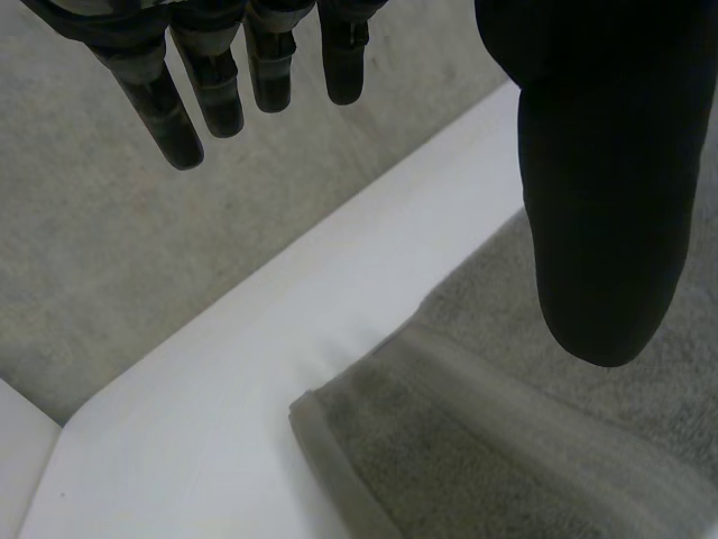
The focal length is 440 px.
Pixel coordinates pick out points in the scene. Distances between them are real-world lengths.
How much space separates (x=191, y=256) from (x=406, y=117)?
1.310 feet

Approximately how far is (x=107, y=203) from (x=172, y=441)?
34.1 cm

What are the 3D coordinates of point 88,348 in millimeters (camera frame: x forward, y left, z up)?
(593, 369, -102)

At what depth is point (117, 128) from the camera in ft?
1.828

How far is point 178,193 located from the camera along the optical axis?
0.601 meters

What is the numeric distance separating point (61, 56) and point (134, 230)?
219mm

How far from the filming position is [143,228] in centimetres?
59.2

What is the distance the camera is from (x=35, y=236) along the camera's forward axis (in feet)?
1.792

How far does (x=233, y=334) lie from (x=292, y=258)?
0.488 feet

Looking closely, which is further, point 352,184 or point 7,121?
point 352,184

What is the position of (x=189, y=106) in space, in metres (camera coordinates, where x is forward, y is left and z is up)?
(0.581, 0.227, 0.222)

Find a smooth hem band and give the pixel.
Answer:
[527,410]

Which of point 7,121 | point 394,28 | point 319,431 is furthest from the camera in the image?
point 394,28

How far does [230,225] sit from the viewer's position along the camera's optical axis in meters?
0.637

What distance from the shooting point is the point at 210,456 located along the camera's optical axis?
1.145ft

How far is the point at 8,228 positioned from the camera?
534 millimetres

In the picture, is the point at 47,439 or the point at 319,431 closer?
the point at 319,431

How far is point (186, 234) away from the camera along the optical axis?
0.615 meters
